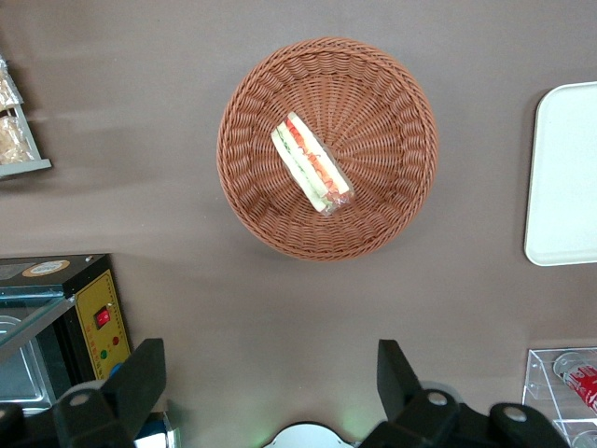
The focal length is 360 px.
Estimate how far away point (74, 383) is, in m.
0.521
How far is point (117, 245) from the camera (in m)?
0.593
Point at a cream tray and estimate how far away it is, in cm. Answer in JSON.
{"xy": [566, 178], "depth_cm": 52.8}
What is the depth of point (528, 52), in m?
0.480
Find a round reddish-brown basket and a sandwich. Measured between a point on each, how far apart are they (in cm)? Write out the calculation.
Round reddish-brown basket: at (392, 112), depth ≈ 49.6 cm
Sandwich: at (311, 175), depth ≈ 43.4 cm
Offset in the image plane ≈ 14.9 cm
Depth offset = 49.6 - 43.4 = 6.2 cm
Total distance = sqrt(offset in the image plane^2 + depth offset^2) = sqrt(14.9^2 + 6.2^2) = 16.1 cm
